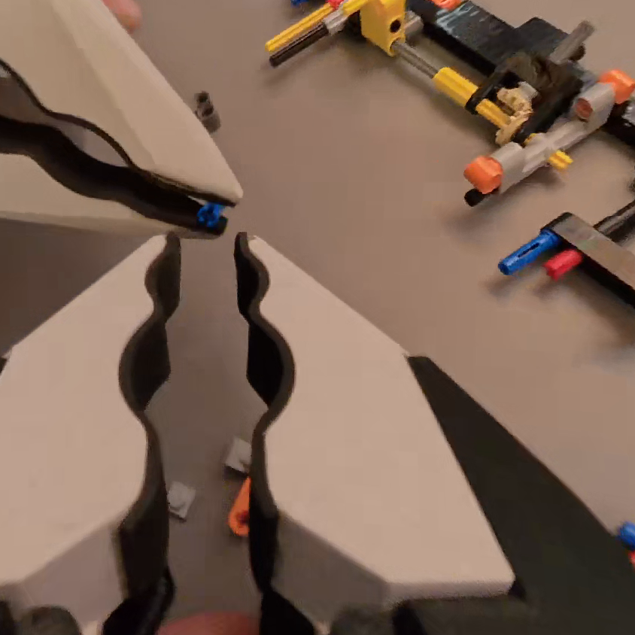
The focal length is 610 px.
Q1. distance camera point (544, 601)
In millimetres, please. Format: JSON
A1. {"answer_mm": 68}

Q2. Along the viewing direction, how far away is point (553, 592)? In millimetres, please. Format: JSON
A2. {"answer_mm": 69}

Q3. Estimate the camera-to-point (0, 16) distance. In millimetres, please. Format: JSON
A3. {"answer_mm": 112}

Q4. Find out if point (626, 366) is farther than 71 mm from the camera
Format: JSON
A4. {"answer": true}

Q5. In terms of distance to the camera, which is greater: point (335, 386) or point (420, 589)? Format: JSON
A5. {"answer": "point (335, 386)"}

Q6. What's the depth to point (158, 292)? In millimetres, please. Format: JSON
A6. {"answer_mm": 115}

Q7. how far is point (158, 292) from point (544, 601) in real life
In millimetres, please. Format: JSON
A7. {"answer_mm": 79}

